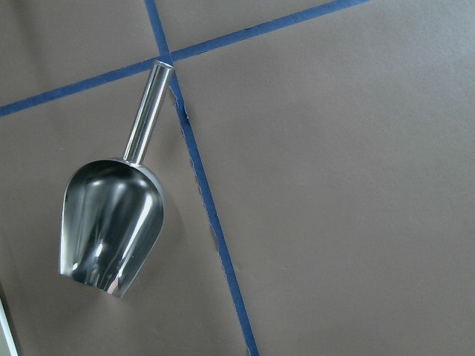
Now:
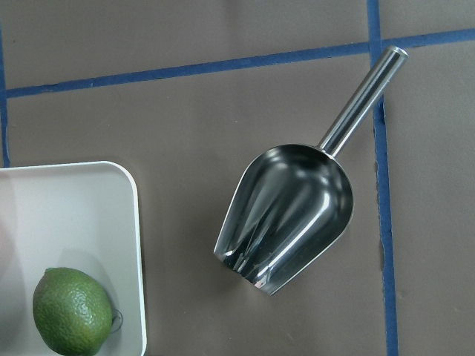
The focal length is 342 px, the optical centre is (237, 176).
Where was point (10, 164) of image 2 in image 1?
out of view
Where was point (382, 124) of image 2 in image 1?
[187, 124]
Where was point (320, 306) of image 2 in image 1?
[175, 296]
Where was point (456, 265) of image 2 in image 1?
[275, 231]
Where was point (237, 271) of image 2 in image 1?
[90, 283]
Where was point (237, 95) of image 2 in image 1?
[56, 124]
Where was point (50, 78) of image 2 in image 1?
out of view
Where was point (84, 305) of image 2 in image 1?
out of view
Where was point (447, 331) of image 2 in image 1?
[282, 288]
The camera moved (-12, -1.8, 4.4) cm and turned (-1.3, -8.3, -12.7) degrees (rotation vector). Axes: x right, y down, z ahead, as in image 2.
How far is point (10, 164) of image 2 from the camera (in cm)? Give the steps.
Match in image 1: out of view, so can't triangulate
Depth by eye ≈ 39.0 cm
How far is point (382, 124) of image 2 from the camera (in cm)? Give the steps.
Match in image 1: (187, 124)
Lens distortion: small
Without the rotation = (187, 124) rotated by (1.3, 8.3, 12.7) degrees = (250, 112)
Disparity in x = 250 - 382 = -132 px
Pixels from centre = 250 - 237 = 13 px
Depth = (focal length × move right - pixels from centre × move ahead) / disparity = (342 × (-12) - 13 × 4.4) / (-132) = (-4104 - 57.2) / (-132) = -4161.2 / (-132) = 31.5 cm
